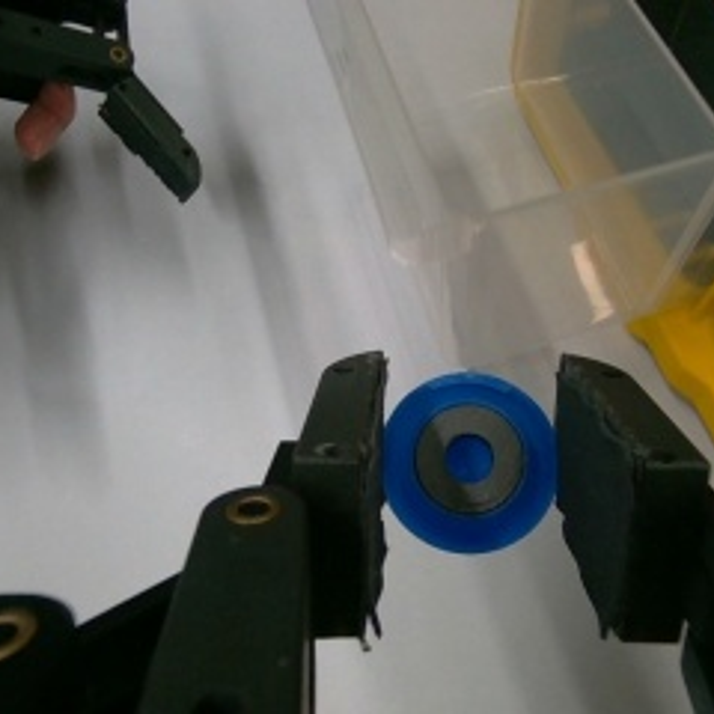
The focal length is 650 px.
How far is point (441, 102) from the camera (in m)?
0.288
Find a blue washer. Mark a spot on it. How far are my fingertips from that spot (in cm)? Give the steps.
Where the fingertips would meet: pixel (457, 394), depth ≈ 11.2 cm
Blue washer: pixel (471, 438), depth ≈ 8.7 cm
Ahead = object depth - fingertip depth = 8.7 - 11.2 = -2.5 cm
Right of the fingertips ≈ 0.0 cm
Down from the fingertips ≈ 0.4 cm
Distance = sqrt(ahead^2 + right^2 + down^2) = sqrt((-2.5)^2 + 0.0^2 + 0.4^2) = 2.5 cm
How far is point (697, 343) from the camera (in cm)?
21.0
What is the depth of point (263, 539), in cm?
6.3
